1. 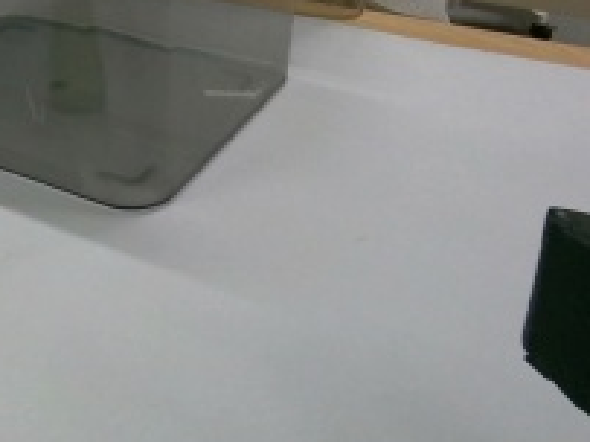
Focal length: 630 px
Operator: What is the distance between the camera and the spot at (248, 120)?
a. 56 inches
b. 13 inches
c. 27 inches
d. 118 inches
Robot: b.
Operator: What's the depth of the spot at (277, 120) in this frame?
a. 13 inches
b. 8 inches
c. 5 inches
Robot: a.
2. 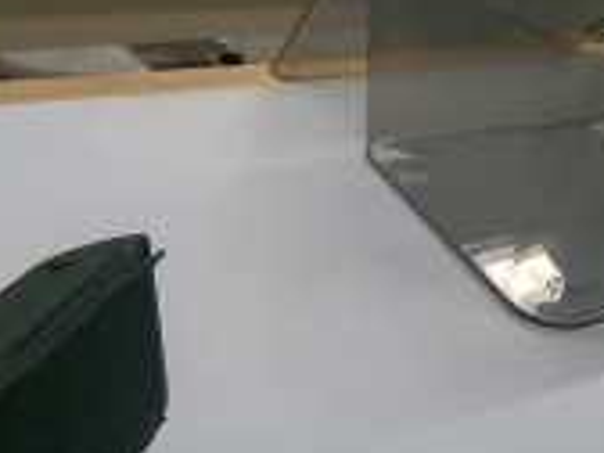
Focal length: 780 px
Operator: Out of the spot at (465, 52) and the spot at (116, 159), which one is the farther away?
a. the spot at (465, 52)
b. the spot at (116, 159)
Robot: b.
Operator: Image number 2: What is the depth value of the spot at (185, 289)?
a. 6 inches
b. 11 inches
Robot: b.
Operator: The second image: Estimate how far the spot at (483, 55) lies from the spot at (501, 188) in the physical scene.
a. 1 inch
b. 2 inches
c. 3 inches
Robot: b.
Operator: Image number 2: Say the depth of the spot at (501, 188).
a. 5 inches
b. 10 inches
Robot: b.
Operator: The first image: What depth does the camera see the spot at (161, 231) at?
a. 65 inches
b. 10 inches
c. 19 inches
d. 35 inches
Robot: b.
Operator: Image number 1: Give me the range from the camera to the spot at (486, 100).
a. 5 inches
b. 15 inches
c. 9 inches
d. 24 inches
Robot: b.
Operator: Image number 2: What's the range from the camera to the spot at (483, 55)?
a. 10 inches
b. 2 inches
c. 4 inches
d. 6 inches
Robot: a.
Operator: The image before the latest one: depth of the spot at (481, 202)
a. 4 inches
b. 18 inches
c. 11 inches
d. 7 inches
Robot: c.
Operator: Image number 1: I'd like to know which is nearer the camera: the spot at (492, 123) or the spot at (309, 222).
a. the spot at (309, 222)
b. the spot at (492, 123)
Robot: a.
